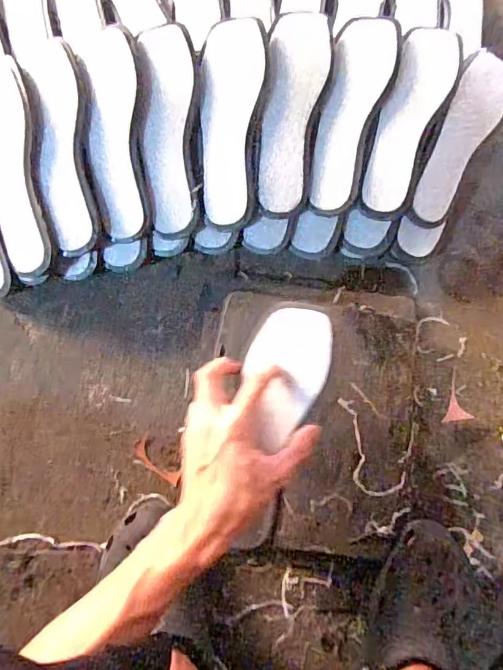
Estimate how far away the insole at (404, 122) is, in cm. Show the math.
Edge pixels: (441, 28), (380, 214)
True size ≈ 24.0 cm
Apparent size = √((441 − 380)² + (214 − 28)²) = 196 px
Focal length ≈ 470 px
Depth = focal length × true size ÷ apparent size = 470 × 24.0 ÷ 196 = 57.6 cm
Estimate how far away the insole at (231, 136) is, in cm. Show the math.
Edge pixels: (235, 19), (227, 230)
True size ≈ 25.7 cm
Apparent size = √((235 − 227)² + (230 − 19)²) = 211 px
Depth = focal length × true size ÷ apparent size = 470 × 25.7 ÷ 211 = 57.2 cm
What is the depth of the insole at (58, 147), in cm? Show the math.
Edge pixels: (46, 40), (78, 258)
True size ≈ 26.6 cm
Apparent size = √((78 − 46)² + (258 − 40)²) = 220 px
Depth = focal length × true size ÷ apparent size = 470 × 26.6 ÷ 220 = 56.8 cm
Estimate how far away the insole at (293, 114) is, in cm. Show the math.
Edge pixels: (303, 11), (280, 216)
True size ≈ 25.2 cm
Apparent size = √((303 − 280)² + (216 − 11)²) = 206 px
Depth = focal length × true size ÷ apparent size = 470 × 25.2 ÷ 206 = 57.5 cm
